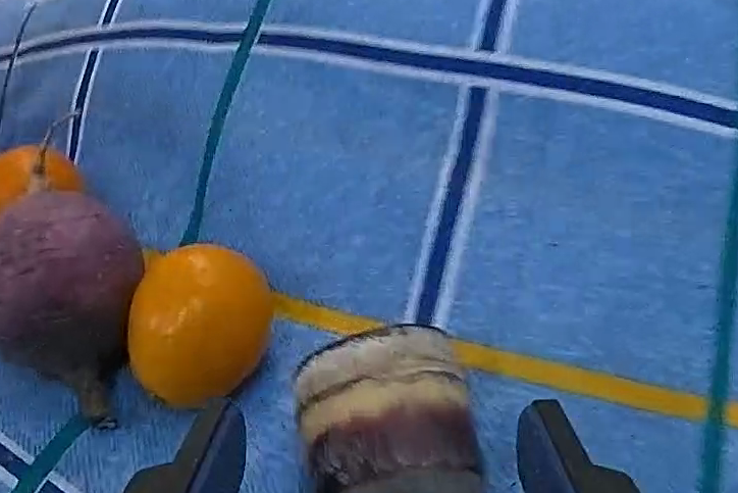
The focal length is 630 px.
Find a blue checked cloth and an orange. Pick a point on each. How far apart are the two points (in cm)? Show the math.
Blue checked cloth: at (474, 135), depth: about 17.2 cm
Orange: at (203, 305), depth: about 14.3 cm
Difference across the image: about 8.2 cm
Depth difference = 17.2 - 14.3 = 2.9 cm
Straight-line distance = sqrt(difference across the image^2 + depth difference^2) = sqrt(8.2^2 + 2.9^2) = 8.7 cm
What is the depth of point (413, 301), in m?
0.16
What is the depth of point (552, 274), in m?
0.16
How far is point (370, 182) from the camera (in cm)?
17.7
